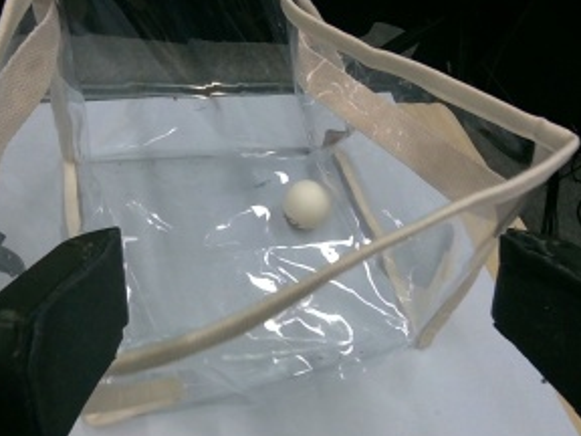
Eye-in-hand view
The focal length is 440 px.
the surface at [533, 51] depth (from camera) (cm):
127.8
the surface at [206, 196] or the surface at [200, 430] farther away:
surface at [206, 196]
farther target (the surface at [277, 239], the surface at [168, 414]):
surface at [277, 239]
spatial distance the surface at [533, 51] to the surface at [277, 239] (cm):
125.5
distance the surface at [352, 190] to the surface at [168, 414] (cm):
24.4
